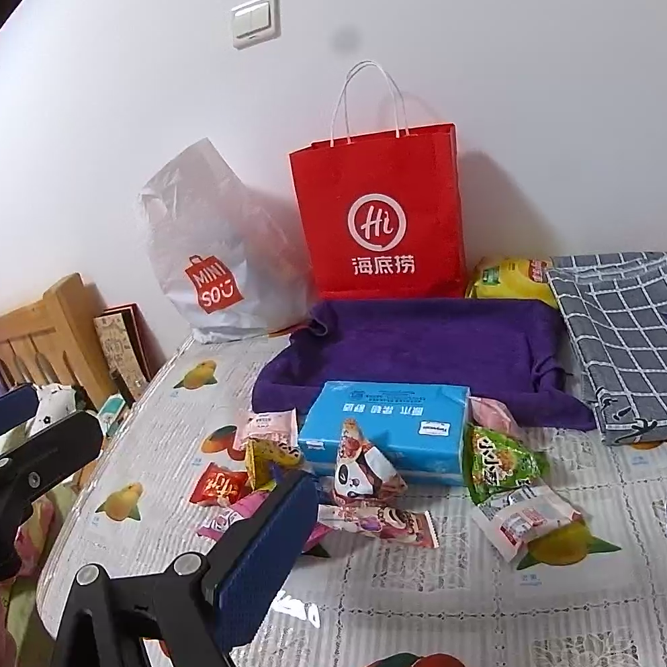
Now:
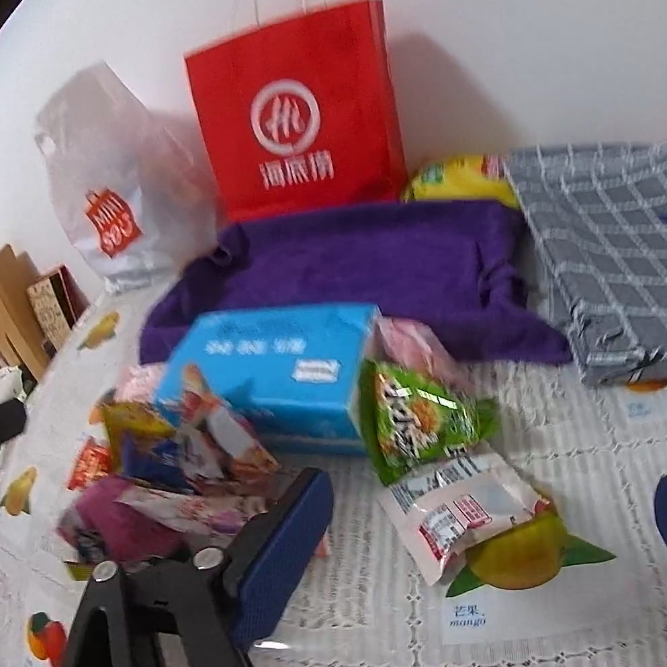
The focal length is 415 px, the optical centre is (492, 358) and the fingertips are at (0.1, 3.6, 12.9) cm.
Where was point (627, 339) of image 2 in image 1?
[633, 413]
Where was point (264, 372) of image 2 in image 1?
[396, 427]
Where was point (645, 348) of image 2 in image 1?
[644, 420]
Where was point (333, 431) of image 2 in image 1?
[444, 468]
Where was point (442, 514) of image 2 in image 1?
[516, 518]
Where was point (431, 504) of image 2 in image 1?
[507, 514]
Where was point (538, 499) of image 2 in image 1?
[574, 511]
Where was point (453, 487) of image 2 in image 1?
[521, 504]
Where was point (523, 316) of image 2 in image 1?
[564, 398]
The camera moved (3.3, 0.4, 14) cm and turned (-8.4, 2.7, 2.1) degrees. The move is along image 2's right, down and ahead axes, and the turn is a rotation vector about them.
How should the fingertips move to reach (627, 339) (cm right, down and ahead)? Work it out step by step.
Match in image 1: (633, 413)
Lens distortion: too large to triangulate
Depth by eye ~ 26.3 cm
Right of the camera ~ 8.9 cm
Down from the camera ~ -1.2 cm
Offset = (right, down, depth) - fingertips = (8.9, -1.2, 26.3) - (0.1, 3.6, 12.9) = (8.8, -4.8, 13.4) cm
If I closed now, would that point be between the fingertips? no
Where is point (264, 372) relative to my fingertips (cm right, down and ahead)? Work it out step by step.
Match in image 1: (396, 427)
Lens distortion: too large to triangulate
Depth by eye ~ 21.7 cm
Right of the camera ~ -13.4 cm
Down from the camera ~ 0.8 cm
Offset = (right, down, depth) - fingertips = (-13.4, 0.8, 21.7) - (0.1, 3.6, 12.9) = (-13.5, -2.8, 8.8) cm
If I closed now, would that point be between the fingertips? no
